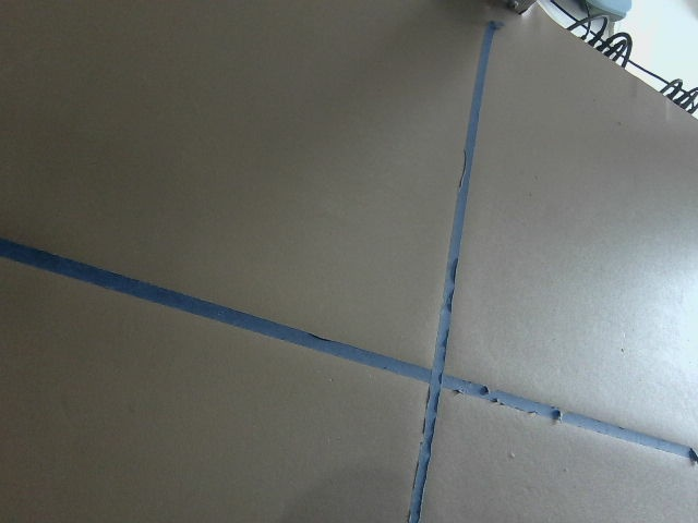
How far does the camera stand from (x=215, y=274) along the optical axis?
323mm

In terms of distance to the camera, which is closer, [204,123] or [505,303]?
[204,123]

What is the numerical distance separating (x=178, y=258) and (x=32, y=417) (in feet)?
0.376

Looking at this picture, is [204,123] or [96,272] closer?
[96,272]

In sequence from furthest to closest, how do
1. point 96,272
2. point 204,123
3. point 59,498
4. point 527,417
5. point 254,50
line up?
1. point 527,417
2. point 254,50
3. point 204,123
4. point 96,272
5. point 59,498

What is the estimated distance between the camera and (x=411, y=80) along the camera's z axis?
16.91 inches

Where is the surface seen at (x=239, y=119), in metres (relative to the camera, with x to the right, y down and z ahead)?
(-0.076, -0.101, 0.352)

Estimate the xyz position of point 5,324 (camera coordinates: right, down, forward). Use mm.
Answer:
(-182, 32, 268)

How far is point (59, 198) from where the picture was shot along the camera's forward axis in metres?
0.292

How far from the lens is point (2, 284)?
0.888ft

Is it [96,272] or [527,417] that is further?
[527,417]

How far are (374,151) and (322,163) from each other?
48mm

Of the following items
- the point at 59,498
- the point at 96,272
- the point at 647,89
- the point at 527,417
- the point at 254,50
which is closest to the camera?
the point at 59,498

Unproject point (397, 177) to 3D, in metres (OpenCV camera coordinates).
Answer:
(0.038, -0.069, 0.402)

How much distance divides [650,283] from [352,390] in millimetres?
353

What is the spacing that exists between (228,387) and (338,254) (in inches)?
4.68

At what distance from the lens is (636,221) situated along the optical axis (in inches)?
20.71

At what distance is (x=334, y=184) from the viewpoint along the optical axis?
1.231ft

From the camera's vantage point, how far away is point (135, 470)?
281 millimetres

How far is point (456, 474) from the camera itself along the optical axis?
36.9cm

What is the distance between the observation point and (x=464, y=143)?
44.1 centimetres

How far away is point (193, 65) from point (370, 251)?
0.178 meters

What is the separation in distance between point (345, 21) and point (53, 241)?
10.87 inches
